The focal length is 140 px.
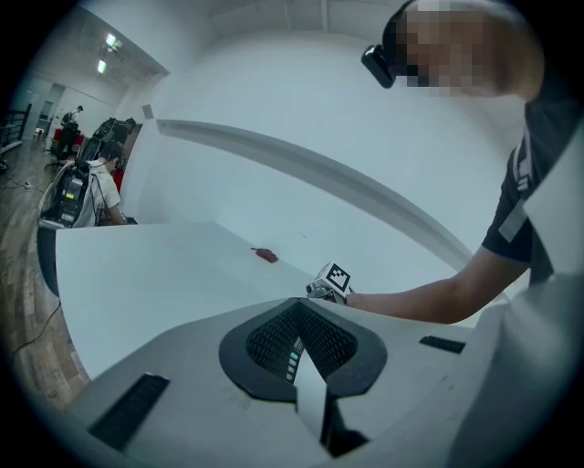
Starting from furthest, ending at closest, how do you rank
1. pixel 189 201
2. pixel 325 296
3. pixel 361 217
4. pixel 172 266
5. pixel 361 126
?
1. pixel 189 201
2. pixel 361 217
3. pixel 361 126
4. pixel 172 266
5. pixel 325 296

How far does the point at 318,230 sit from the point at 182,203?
1198mm

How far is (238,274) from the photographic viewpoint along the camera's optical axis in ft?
1.90

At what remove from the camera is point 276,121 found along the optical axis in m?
0.68

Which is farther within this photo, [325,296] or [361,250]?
[361,250]

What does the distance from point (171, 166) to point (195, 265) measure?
1.25 meters

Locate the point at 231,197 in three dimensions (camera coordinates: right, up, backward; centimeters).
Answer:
(-44.4, 25.1, -93.2)

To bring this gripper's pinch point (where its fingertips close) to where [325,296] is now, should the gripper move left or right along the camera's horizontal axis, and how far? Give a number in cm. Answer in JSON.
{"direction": "right", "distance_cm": 6.3}

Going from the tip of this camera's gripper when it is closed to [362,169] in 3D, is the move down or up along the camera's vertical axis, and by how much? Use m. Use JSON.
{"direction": "up", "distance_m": 0.374}

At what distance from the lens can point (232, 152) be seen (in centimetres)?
89.2

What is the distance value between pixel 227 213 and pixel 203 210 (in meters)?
0.25

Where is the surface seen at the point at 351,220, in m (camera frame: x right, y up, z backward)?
(0.359, 0.072, -0.798)

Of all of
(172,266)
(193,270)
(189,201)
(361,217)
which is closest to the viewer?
(172,266)

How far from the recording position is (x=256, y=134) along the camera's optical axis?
740mm

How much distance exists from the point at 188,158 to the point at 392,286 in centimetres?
193.6

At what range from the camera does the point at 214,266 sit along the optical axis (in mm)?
537

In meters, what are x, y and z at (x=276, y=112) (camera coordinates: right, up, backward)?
(-0.100, 0.714, -0.666)

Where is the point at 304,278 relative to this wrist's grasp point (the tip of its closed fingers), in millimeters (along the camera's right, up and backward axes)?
(64, -233, -724)

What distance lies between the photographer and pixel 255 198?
0.90 metres

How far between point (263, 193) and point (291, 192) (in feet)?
0.63

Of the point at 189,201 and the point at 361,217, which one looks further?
the point at 189,201

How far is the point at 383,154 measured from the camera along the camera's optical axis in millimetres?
577

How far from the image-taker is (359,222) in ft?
2.59

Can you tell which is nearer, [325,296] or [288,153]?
[325,296]

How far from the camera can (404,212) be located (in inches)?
28.19

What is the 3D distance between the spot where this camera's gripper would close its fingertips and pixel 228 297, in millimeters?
431

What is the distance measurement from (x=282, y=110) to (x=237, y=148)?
0.42 metres
